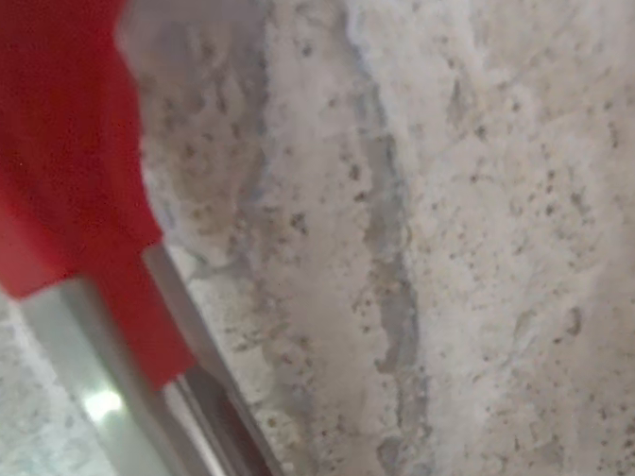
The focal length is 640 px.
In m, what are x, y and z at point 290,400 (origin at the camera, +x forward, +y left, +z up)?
(0.090, 0.003, -0.021)

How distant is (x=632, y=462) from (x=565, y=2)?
0.057 metres

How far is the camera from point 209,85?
0.087m

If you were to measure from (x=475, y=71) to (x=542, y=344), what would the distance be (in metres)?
0.033

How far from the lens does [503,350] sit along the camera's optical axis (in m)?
0.081

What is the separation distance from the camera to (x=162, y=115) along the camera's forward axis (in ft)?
0.294

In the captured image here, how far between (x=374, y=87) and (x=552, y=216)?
0.026 meters

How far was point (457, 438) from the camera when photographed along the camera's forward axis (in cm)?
8.4

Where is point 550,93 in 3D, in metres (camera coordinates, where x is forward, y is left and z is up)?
(0.076, -0.028, 0.017)

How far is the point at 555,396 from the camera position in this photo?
7.9 centimetres

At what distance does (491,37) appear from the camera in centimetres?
7.7

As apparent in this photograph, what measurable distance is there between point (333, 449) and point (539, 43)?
0.057m

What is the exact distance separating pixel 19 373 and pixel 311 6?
0.060 metres

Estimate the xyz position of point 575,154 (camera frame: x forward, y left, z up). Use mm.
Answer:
(76, -32, 10)

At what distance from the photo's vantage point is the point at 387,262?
8.4 cm

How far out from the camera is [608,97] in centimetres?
7.4

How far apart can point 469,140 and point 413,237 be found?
1.3 cm

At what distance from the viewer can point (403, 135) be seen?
81 mm
